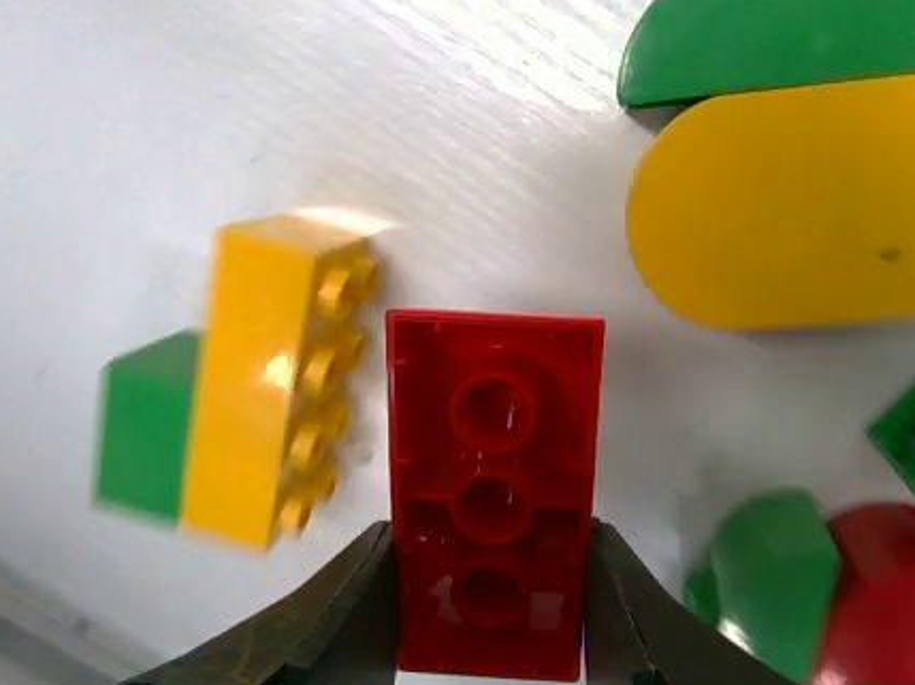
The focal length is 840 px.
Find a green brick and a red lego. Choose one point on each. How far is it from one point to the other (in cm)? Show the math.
Green brick: pixel (148, 383), depth ≈ 16.1 cm
Red lego: pixel (493, 389), depth ≈ 12.7 cm
Offset across the image ≈ 6.8 cm
Depth offset = 16.1 - 12.7 = 3.4 cm
Straight-line distance = √(offset across the image² + depth offset²) = √(6.8² + 3.4²) = 7.6 cm
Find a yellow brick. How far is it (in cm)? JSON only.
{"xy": [295, 276], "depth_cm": 15.0}
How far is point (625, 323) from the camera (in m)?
0.18
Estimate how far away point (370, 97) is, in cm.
16.8
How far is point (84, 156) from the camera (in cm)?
17.9
